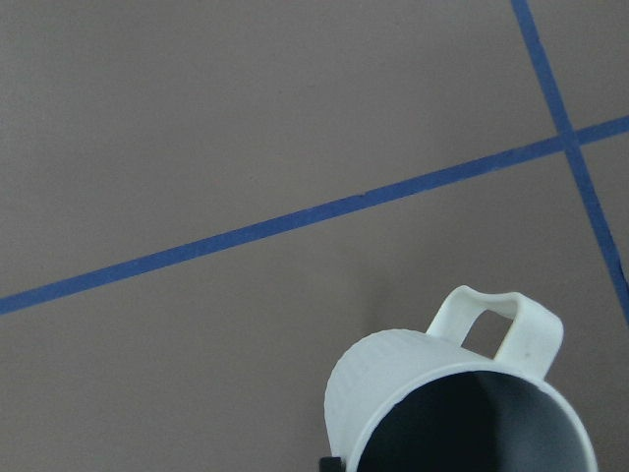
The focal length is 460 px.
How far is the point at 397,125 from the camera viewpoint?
0.941ft

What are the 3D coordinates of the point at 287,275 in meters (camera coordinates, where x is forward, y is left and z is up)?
(0.282, 0.017, -0.023)

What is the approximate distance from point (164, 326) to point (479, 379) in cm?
18.4

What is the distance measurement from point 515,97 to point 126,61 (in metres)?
0.249

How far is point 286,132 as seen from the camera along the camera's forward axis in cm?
28.8

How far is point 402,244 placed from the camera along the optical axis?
0.281m

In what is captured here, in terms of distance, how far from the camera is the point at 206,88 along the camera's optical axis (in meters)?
0.292

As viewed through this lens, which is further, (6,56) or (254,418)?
(6,56)

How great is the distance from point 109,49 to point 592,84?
12.13 inches

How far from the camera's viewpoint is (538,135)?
0.284m

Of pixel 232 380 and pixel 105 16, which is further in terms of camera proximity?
pixel 105 16

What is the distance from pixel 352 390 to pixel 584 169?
0.212 meters

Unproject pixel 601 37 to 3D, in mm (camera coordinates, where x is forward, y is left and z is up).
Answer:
(287, -182, 127)

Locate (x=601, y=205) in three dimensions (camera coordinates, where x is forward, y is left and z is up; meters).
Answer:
(0.278, -0.175, 0.021)

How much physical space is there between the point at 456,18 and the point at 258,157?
0.154m

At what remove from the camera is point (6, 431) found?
0.917 ft

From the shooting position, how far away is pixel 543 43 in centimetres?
28.8

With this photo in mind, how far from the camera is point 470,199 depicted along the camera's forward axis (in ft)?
0.924

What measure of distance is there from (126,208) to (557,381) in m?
0.284

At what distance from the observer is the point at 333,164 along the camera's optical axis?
286 mm
